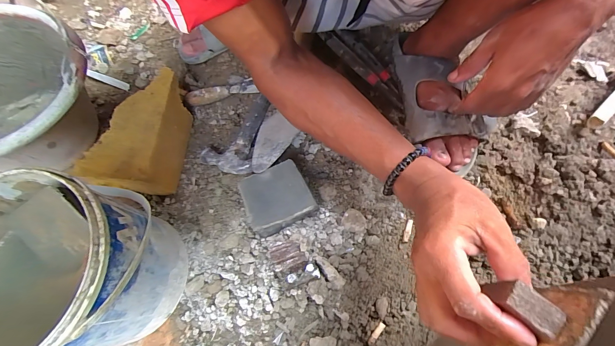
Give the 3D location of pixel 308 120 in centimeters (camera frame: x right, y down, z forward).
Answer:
(0.1, -5.9, 34.0)

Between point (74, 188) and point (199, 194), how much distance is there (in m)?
0.185

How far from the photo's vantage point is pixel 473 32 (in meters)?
0.353

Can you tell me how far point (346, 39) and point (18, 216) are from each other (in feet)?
1.544

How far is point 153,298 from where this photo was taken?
0.350 meters

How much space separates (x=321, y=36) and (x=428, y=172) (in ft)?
0.990

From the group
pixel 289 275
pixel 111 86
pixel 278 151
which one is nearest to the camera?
pixel 289 275

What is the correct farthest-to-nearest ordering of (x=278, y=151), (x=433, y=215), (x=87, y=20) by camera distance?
(x=87, y=20), (x=278, y=151), (x=433, y=215)

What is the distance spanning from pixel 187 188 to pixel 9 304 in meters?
0.226

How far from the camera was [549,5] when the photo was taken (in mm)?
270

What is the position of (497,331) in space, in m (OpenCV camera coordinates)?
(0.120, 0.100, 0.192)

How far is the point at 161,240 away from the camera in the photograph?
0.377m

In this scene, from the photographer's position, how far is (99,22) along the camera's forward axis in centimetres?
61.4

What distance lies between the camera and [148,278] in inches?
13.16

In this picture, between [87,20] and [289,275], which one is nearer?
[289,275]

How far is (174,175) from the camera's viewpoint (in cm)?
45.3

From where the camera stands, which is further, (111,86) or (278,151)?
(111,86)

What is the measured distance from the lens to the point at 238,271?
402mm

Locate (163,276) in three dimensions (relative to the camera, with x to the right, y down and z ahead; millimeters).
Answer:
(-172, 123, 363)

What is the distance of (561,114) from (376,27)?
1.046 ft

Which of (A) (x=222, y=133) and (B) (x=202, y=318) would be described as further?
(A) (x=222, y=133)

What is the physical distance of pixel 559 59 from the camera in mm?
290

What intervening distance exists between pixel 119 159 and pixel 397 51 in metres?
0.430
